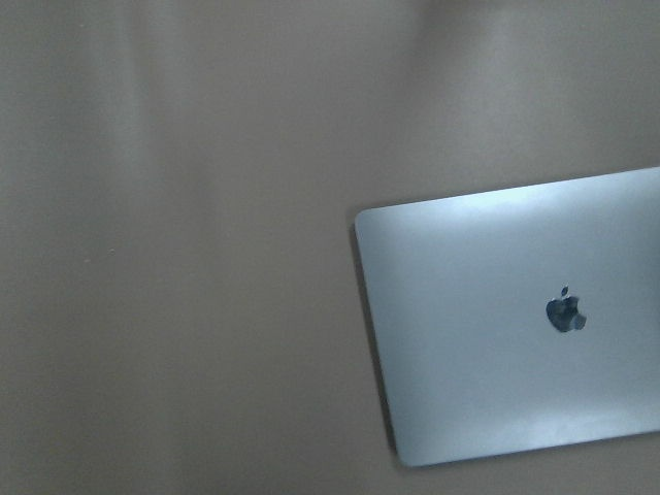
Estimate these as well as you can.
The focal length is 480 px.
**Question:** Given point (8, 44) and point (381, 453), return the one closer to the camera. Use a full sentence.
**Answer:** Of point (8, 44) and point (381, 453), nearest the camera position is point (381, 453).

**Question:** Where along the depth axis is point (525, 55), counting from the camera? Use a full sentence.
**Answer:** From the look of it, point (525, 55) is 442 mm from the camera.

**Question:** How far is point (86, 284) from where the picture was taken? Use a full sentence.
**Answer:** From the viewpoint of this photo, point (86, 284) is 411 mm away.

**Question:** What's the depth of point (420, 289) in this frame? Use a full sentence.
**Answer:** Along the camera's viewing axis, point (420, 289) is 394 mm out.

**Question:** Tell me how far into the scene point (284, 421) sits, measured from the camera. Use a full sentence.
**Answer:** The z-distance from the camera to point (284, 421) is 386 mm.

